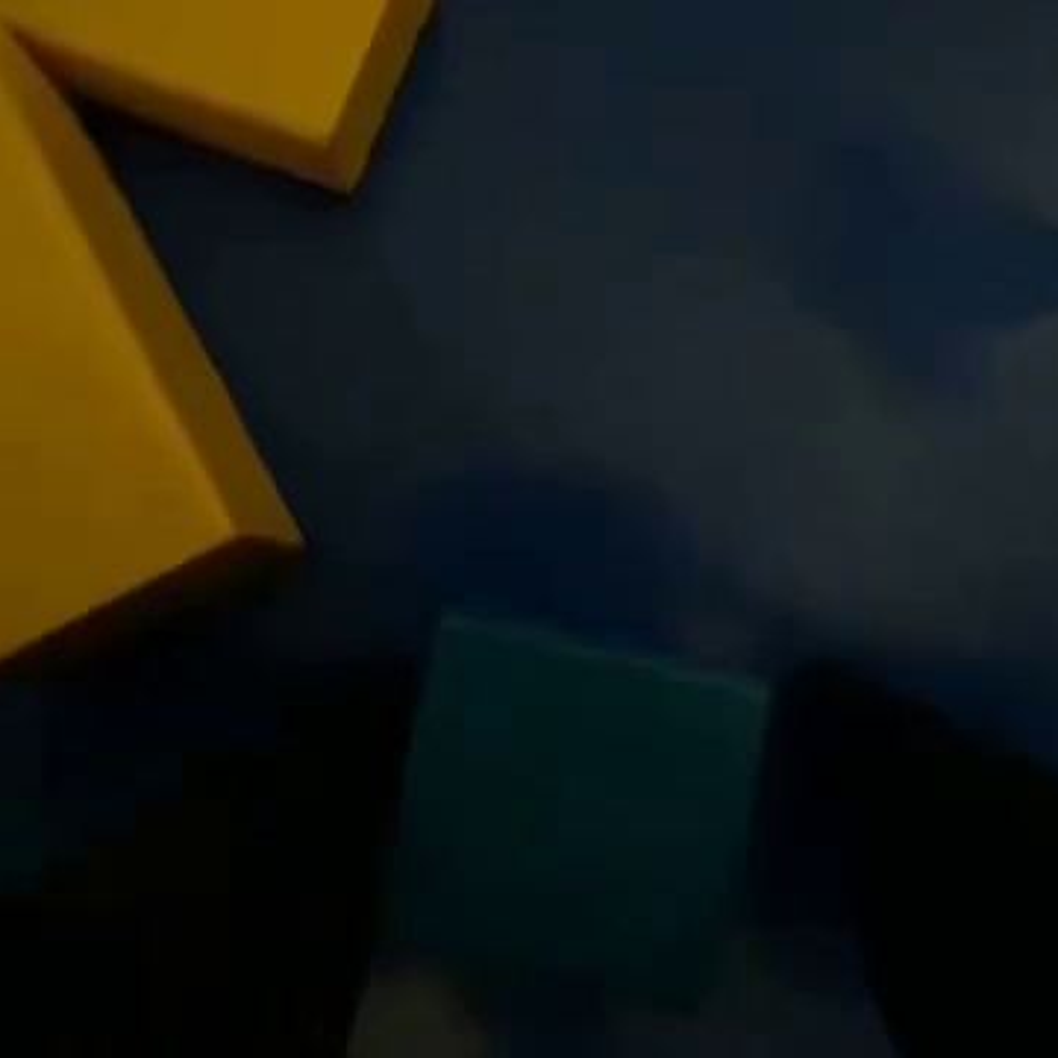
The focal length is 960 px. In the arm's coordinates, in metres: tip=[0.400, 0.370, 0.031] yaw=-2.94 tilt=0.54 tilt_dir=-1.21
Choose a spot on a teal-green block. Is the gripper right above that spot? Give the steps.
Teal-green block: pixel (583, 780)
Spot straight below the gripper: (606, 704)
Gap right in the image ≈ -0.002 m
Gap up in the image ≈ -0.008 m
Image right, in the arm's axes = (cos(yaw), sin(yaw)) = (cos(-2.94), sin(-2.94)) = (-0.980, -0.200)
Image up, in the arm's axes = (-sin(yaw), cos(yaw)) = (0.200, -0.980)
Move = gap right * image right + gap up * image up = -0.002 * (-0.980, -0.200) + (-0.008) * (0.200, -0.980) = (0.000, 0.008) m
Target = tip + move = (0.400, 0.370) + (0.000, 0.008) = (0.400, 0.378) m
Length of the move = sqrt(0.000^2 + 0.008^2) = 0.008 m
Lined up (within 0.02 m)? 0.008 < 0.02, so yes
